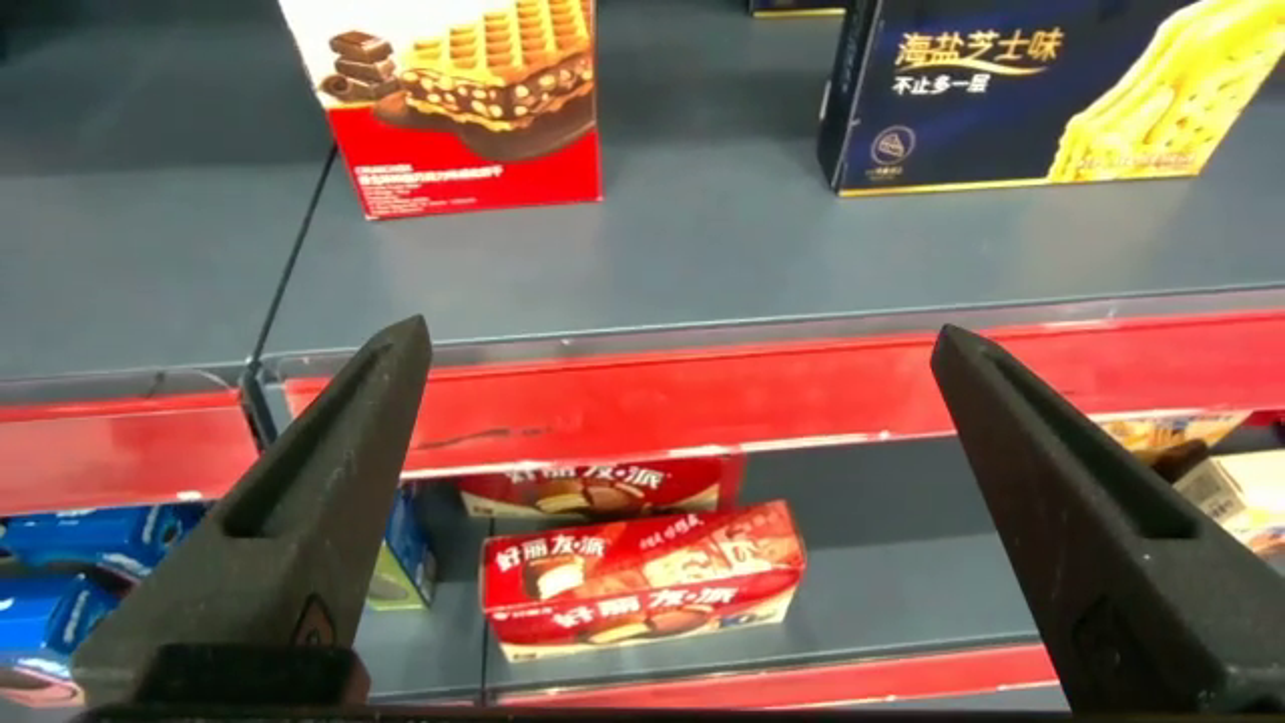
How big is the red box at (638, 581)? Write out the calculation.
Real span ≈ 23.9 cm
Edges: (482, 602), (805, 560)
Span in pixels = √((805 - 482)² + (602 - 560)²) = 326 px
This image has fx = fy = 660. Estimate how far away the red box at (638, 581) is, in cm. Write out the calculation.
Distance from the camera = focal length × real span / span in pixels = 660 × 23.9 / 326 = 48.4 cm
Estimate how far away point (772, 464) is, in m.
0.65
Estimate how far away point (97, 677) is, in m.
0.06
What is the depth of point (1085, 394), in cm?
24.3
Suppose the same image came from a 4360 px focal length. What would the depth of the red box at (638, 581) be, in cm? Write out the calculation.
Distance from the camera = focal length × real span / span in pixels = 4360 × 23.9 / 326 = 319.6 cm
